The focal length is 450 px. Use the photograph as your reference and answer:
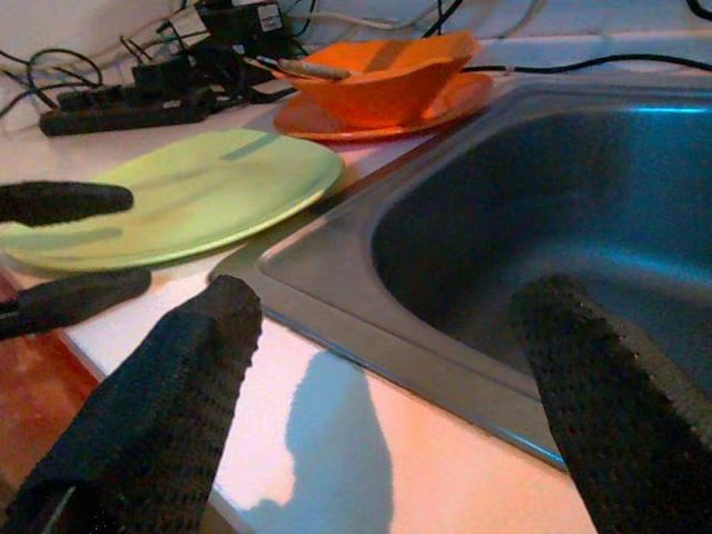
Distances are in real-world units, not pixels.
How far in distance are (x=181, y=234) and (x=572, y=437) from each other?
0.260 m

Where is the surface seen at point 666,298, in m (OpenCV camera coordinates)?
(0.293, 0.034, 0.409)

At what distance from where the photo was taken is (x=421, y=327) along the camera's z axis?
19.4cm

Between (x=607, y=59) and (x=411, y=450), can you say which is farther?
(x=607, y=59)

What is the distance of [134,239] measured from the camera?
29.2 cm

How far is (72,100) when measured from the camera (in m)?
0.602

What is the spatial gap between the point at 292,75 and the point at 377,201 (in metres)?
0.153

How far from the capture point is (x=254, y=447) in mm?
160

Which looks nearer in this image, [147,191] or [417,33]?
[147,191]

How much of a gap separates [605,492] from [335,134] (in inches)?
14.52

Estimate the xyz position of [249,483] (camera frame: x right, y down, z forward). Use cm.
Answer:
(-3.5, 7.5, 15.0)

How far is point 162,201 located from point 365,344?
228mm

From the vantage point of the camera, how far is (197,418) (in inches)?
2.68

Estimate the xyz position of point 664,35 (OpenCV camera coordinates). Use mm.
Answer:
(302, -220, 426)

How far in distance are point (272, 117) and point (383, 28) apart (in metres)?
0.218

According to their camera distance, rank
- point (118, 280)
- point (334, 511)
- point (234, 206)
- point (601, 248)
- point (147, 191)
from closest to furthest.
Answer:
1. point (334, 511)
2. point (118, 280)
3. point (234, 206)
4. point (147, 191)
5. point (601, 248)

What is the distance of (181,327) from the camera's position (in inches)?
2.85

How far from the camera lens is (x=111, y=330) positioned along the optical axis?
228 mm

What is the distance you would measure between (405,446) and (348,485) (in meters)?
0.022

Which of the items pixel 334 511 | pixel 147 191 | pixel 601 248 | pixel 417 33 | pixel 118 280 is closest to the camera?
pixel 334 511

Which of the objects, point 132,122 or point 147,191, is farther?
point 132,122

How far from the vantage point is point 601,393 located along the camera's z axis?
0.072 m

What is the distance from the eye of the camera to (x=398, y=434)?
154 millimetres
